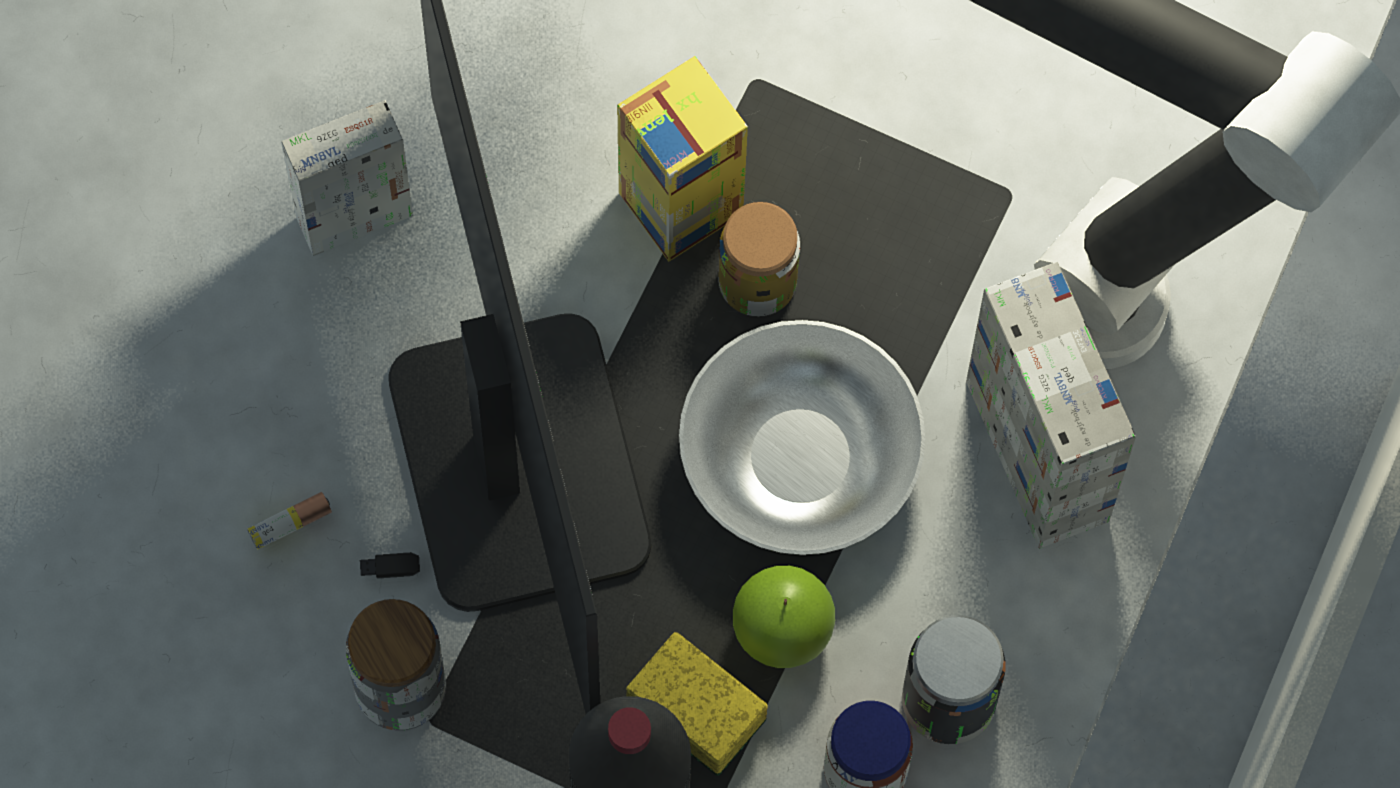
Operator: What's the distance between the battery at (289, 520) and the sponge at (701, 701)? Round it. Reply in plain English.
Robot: Somewhere around 1 foot.
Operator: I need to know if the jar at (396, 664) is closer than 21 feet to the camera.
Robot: yes
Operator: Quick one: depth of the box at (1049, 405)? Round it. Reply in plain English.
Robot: 12 feet or so.
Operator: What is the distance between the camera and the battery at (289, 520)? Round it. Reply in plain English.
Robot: Looks like 12 feet.
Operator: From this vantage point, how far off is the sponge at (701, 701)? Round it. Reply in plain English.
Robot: 12 feet or so.
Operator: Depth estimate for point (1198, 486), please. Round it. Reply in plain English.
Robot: Roughly 16 feet.
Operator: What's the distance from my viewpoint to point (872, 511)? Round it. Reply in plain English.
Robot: 12 feet or so.
